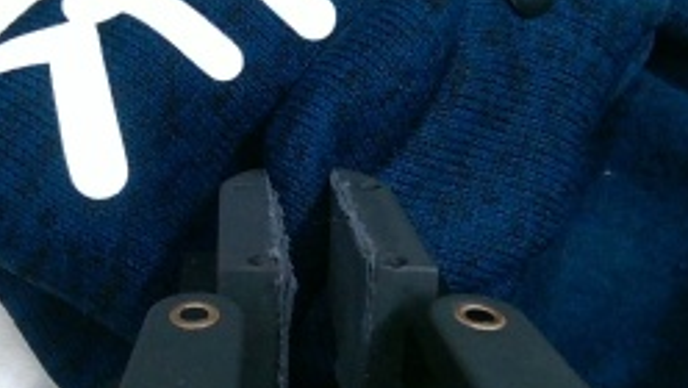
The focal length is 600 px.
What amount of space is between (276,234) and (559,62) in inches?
3.54

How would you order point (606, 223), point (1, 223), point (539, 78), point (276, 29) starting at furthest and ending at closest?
1. point (606, 223)
2. point (539, 78)
3. point (276, 29)
4. point (1, 223)

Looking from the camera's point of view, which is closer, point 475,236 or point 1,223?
point 1,223

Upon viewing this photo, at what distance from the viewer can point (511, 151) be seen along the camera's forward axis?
0.129m

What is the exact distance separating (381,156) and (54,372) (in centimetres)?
7.3

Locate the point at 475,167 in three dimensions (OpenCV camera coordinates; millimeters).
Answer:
(25, -5, 124)

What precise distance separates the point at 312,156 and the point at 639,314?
0.094 metres

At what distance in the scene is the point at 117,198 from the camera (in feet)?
0.302

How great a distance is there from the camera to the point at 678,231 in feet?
0.543

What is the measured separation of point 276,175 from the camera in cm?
10.3

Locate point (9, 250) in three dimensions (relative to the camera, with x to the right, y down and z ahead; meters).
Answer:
(-0.051, 0.009, 0.086)

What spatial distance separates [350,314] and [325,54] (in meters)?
0.054

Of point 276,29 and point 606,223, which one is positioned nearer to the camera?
point 276,29

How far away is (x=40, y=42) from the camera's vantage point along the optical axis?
0.095 metres

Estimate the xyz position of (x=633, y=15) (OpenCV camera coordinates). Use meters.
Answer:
(0.072, -0.045, 0.165)

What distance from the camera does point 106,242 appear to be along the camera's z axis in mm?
91

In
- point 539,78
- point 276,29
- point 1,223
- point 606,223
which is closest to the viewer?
point 1,223

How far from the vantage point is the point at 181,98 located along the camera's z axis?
0.332 feet

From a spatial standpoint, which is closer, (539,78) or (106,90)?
(106,90)

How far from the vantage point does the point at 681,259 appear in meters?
0.161

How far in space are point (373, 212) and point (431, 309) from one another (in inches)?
0.81

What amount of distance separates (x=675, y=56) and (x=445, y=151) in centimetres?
10.2

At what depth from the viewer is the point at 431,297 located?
3.17 inches
